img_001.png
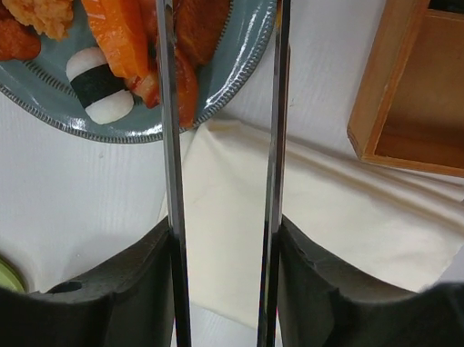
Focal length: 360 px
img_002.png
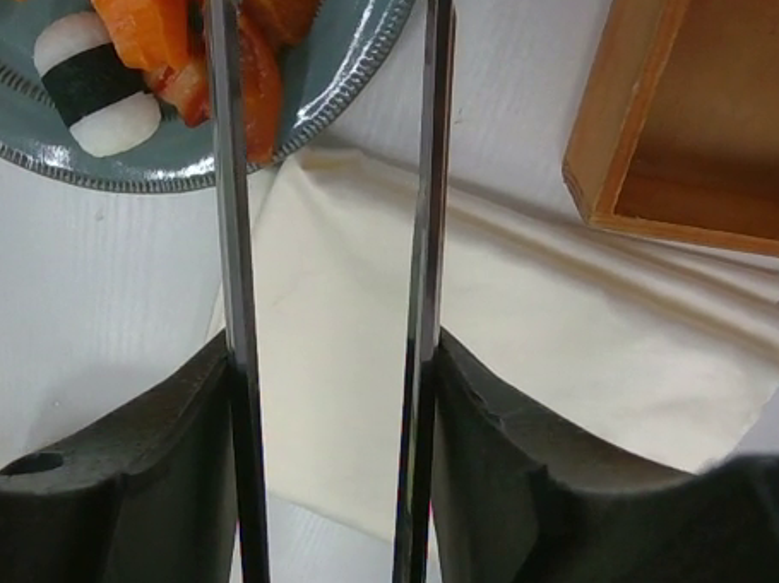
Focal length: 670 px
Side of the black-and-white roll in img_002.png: left.
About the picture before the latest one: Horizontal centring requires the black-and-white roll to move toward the right.
